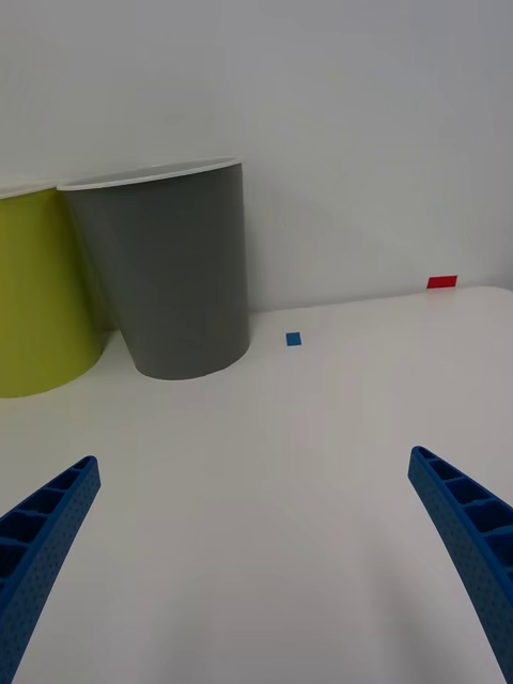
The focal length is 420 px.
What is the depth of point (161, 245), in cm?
41.3
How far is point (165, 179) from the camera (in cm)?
37.9
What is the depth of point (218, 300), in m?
0.471
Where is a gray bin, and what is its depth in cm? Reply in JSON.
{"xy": [171, 262], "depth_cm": 42.5}
